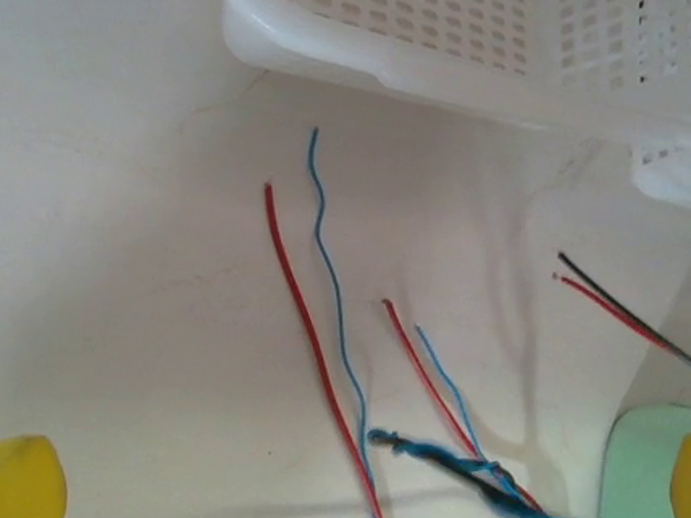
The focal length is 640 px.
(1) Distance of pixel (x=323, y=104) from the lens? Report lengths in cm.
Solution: 30.5 cm
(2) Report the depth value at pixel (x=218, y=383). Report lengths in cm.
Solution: 26.9 cm
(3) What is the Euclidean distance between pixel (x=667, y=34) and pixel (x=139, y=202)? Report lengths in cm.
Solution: 26.9 cm
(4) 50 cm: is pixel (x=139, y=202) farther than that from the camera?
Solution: No
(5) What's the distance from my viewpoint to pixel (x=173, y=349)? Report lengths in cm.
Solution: 26.2 cm
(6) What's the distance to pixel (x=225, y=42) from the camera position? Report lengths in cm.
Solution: 28.4 cm
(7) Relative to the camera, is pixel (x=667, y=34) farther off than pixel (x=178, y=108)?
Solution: Yes
